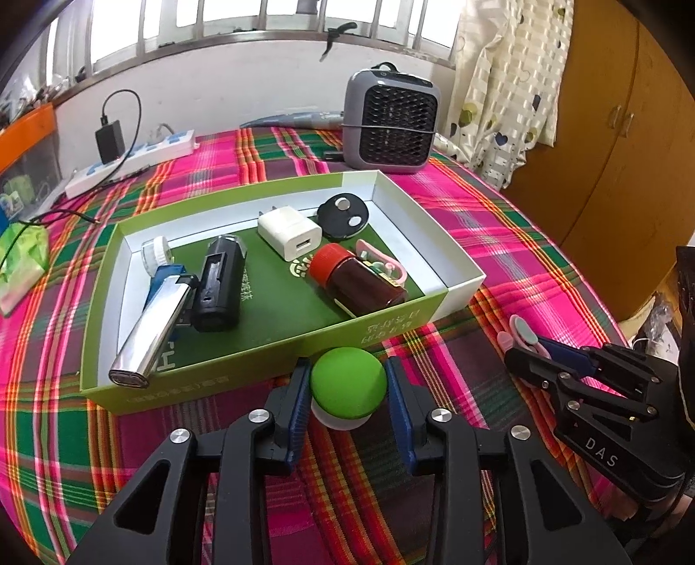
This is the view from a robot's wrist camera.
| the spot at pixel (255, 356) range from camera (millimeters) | 107 |
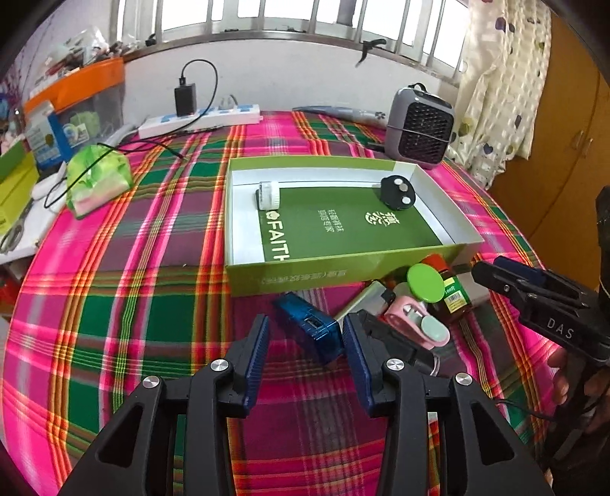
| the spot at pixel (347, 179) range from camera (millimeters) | 270 |
